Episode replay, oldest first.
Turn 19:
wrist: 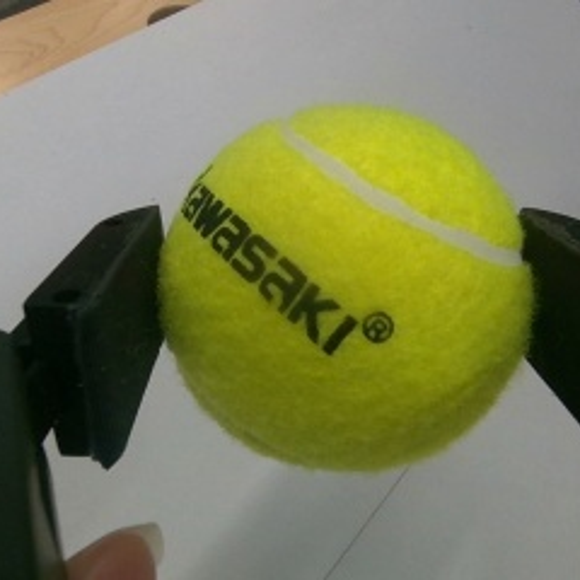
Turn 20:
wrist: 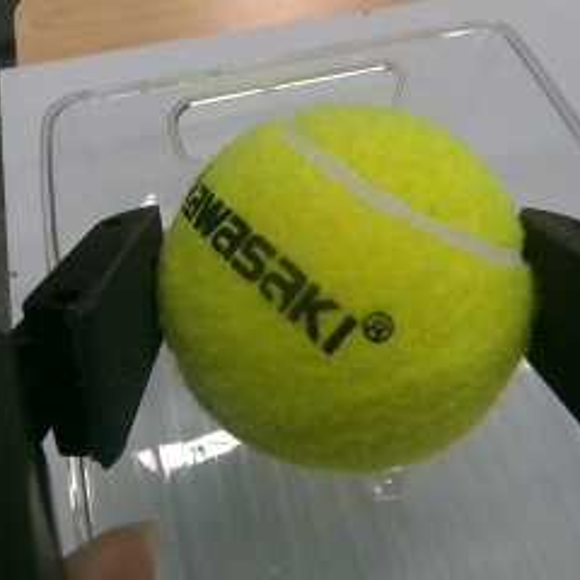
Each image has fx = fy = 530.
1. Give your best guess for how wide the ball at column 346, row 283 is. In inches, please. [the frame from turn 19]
approximately 2.7 in
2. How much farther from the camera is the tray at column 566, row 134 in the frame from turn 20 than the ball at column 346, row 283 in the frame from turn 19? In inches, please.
7.0 in
